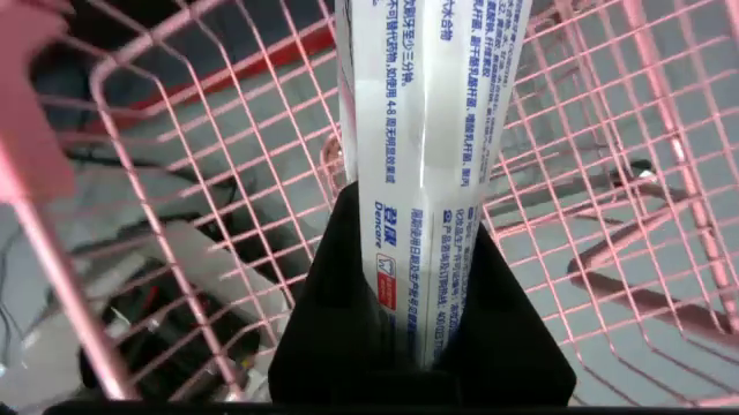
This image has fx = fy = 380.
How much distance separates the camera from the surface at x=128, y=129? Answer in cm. 91.5
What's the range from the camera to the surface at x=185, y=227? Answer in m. 0.694
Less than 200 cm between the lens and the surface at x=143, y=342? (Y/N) Y.
